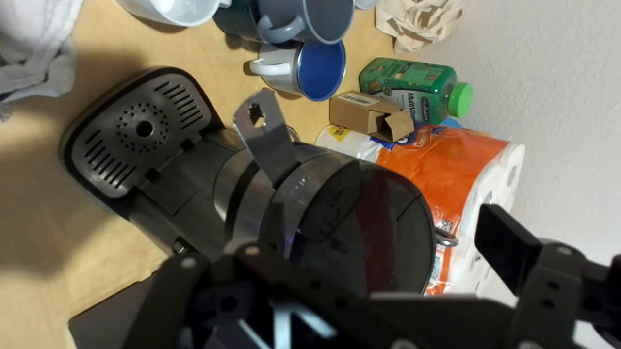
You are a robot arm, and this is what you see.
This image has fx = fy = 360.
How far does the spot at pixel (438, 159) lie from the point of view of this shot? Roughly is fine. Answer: Around 54 cm.
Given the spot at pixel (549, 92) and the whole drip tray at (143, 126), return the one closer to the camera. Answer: The whole drip tray at (143, 126).
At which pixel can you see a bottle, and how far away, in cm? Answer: (407, 89), 62 cm
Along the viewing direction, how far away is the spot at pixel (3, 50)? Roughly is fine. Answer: Around 28 cm.
